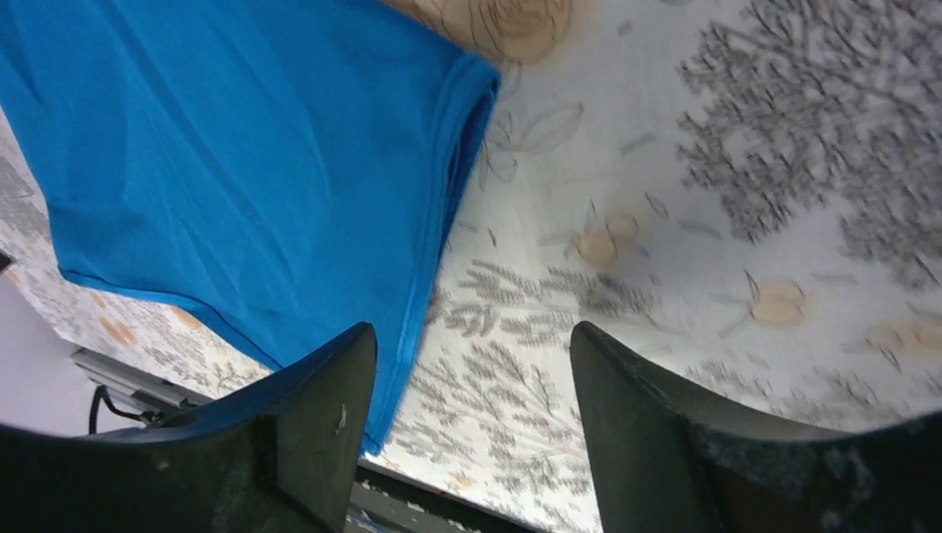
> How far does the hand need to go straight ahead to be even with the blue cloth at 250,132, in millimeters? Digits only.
78
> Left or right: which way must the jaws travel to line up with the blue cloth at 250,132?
left
